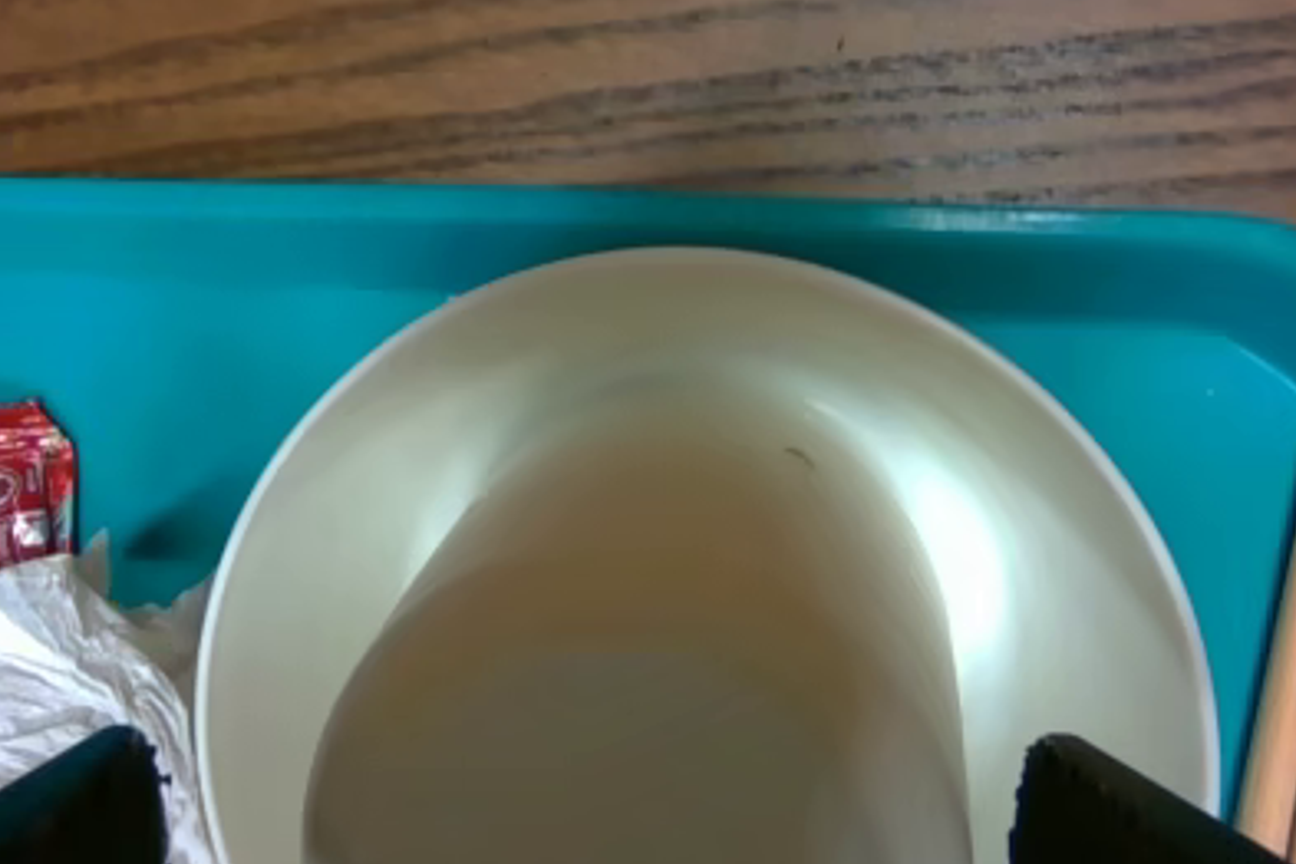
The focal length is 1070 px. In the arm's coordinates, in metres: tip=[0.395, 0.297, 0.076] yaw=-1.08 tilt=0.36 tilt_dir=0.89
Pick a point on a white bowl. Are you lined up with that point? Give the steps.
White bowl: at (690, 631)
Going straight down, the gripper lands at: (582, 791)
Error right in the picture ≈ 0.010 m
Error up in the picture ≈ 0.019 m
Picture right, in the arm's axes = (cos(yaw), sin(yaw)) = (cos(-1.08), sin(-1.08)) = (0.471, -0.882)
Picture up, in the arm's axes = (-sin(yaw), cos(yaw)) = (0.882, 0.471)
Move = error right · picture right + error up · picture up = 0.010 · (0.471, -0.882) + 0.019 · (0.882, 0.471) = (0.021, 0.000) m
New position = tip + move = (0.395, 0.297) + (0.021, 0.000) = (0.416, 0.297) m
Length of the move = √(0.021² + 0.000²) = 0.021 m
Lined up (within 0.02 m)? 0.021 ≥ 0.02, so no
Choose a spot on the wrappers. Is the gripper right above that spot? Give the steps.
Wrappers: at (34, 684)
Going straight down, the gripper lands at: (582, 791)
Error right in the picture ≈ -0.076 m
Error up in the picture ≈ -0.006 m (as if seen from straight overhead; perspective puts the point's pixel above the landing spot)
Picture right, in the arm's axes = (cos(yaw), sin(yaw)) = (cos(-1.08), sin(-1.08)) = (0.471, -0.882)
Picture up, in the arm's axes = (-sin(yaw), cos(yaw)) = (0.882, 0.471)
Move = error right · picture right + error up · picture up = -0.076 · (0.471, -0.882) + (-0.006) · (0.882, 0.471) = (-0.041, 0.064) m
New position = tip + move = (0.395, 0.297) + (-0.041, 0.064) = (0.354, 0.361) m
Length of the move = √((-0.041)² + 0.064²) = 0.076 m
Lined up (within 0.02 m)? 0.076 ≥ 0.02, so no
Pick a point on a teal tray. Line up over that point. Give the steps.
Teal tray: at (199, 272)
Going straight down, the gripper lands at: (582, 791)
Error right in the picture ≈ -0.077 m
Error up in the picture ≈ 0.048 m
Picture right, in the arm's axes = (cos(yaw), sin(yaw)) = (cos(-1.08), sin(-1.08)) = (0.471, -0.882)
Picture up, in the arm's axes = (-sin(yaw), cos(yaw)) = (0.882, 0.471)
Move = error right · picture right + error up · picture up = -0.077 · (0.471, -0.882) + 0.048 · (0.882, 0.471) = (0.006, 0.091) m
New position = tip + move = (0.395, 0.297) + (0.006, 0.091) = (0.401, 0.388) m
Length of the move = √(0.006² + 0.091²) = 0.091 m
Lined up to begin with (within 0.02 m)? 0.091 ≥ 0.02, so no
